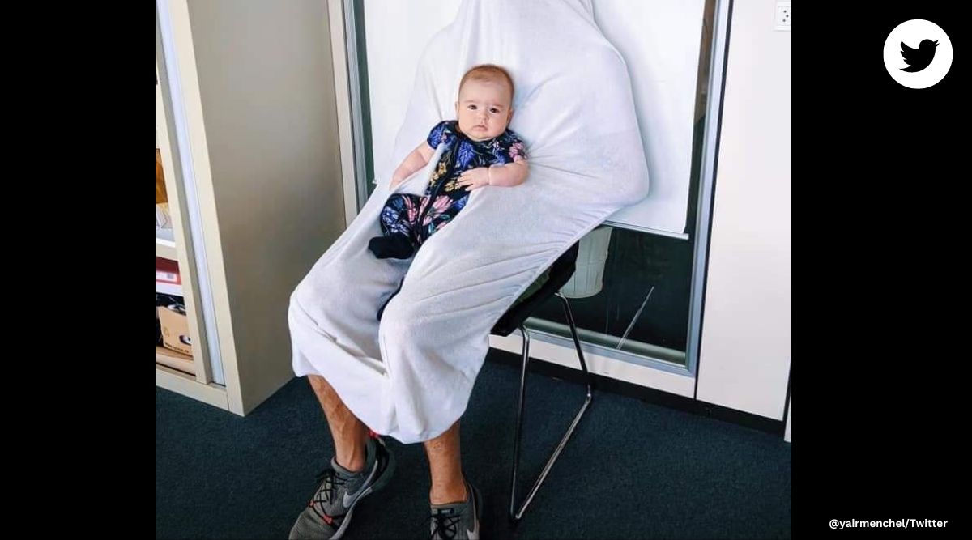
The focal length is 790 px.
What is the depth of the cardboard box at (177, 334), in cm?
223.8
